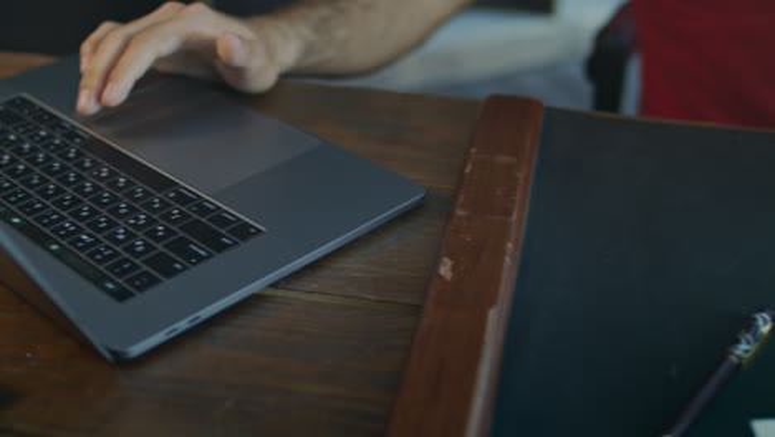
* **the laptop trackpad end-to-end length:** 158 mm.
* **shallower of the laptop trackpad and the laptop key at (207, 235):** The laptop key.
